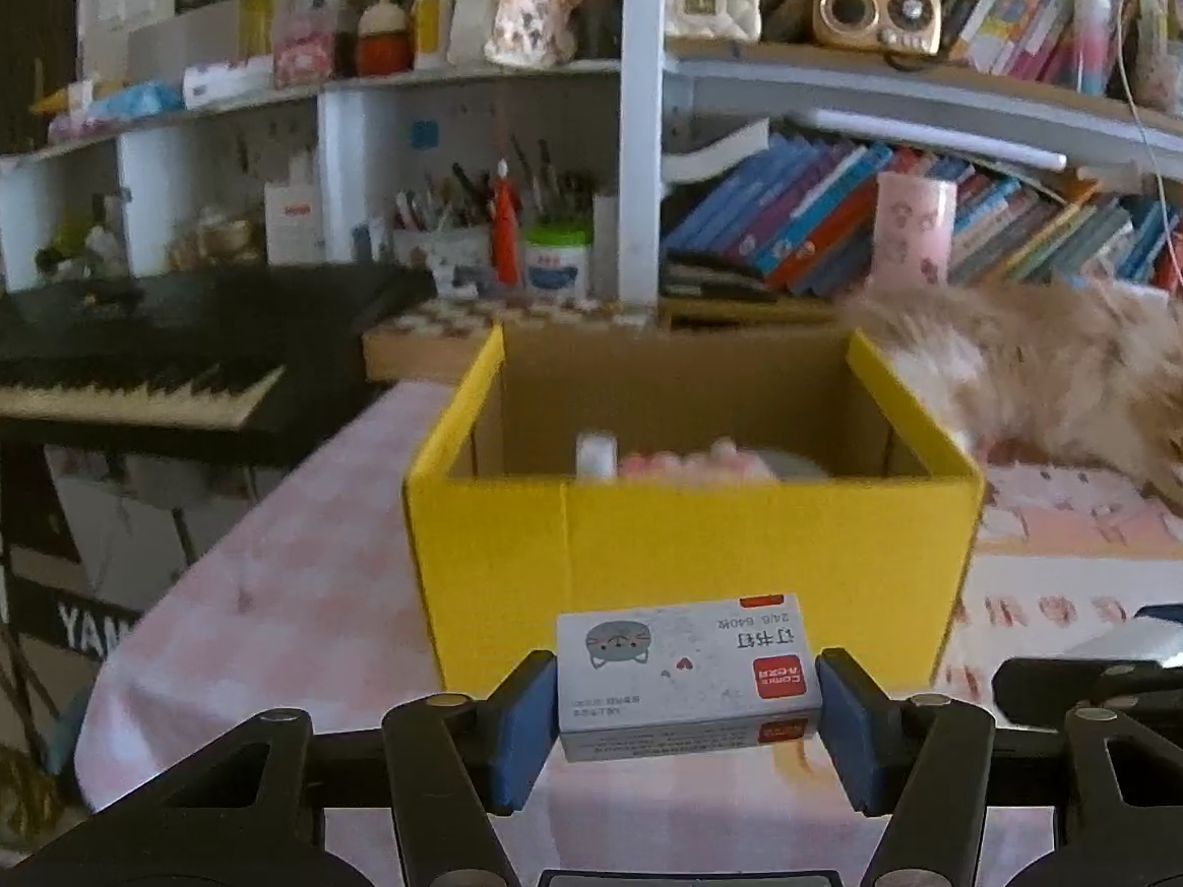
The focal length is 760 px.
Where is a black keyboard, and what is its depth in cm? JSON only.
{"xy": [241, 366], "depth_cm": 66.9}
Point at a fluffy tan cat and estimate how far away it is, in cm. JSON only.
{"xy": [1144, 389], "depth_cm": 55.1}
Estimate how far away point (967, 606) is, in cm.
41.6
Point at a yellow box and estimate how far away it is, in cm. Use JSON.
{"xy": [517, 545], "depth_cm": 29.4}
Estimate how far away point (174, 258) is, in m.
0.946
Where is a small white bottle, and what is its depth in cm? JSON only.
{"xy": [1094, 8], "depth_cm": 63.0}
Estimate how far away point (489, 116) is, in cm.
97.8
